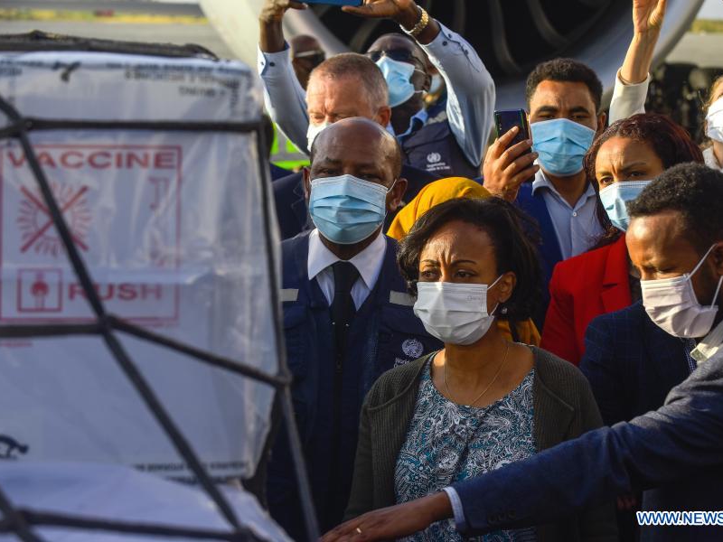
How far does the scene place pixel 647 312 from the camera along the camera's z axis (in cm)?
251

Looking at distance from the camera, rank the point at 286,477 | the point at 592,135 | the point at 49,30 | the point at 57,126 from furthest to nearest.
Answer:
the point at 49,30 → the point at 592,135 → the point at 286,477 → the point at 57,126

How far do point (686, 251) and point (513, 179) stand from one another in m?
1.00

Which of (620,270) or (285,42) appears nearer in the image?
(620,270)

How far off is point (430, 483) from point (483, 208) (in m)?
0.72

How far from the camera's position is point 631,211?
2551 mm

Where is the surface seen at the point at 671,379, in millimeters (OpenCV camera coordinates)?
(737, 259, 2676)

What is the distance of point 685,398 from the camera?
2.29 meters

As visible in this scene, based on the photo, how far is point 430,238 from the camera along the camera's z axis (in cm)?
278

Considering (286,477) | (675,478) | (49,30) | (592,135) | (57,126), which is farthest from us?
(49,30)

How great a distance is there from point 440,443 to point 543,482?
0.32 meters

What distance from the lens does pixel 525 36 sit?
595 centimetres

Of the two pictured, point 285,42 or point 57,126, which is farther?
point 285,42

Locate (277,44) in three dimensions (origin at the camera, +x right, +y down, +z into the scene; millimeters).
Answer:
(-294, -796, 3976)

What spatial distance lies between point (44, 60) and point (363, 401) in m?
1.45

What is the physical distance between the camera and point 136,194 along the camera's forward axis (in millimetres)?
1498

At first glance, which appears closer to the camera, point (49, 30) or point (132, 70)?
point (132, 70)

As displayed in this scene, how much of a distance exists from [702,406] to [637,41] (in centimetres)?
195

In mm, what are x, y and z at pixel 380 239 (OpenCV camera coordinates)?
(54, -87, 3140)

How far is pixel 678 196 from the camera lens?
244 cm

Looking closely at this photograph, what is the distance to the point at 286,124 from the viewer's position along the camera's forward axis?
165 inches

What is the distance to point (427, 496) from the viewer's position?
228 cm

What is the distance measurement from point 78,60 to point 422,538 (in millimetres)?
1432
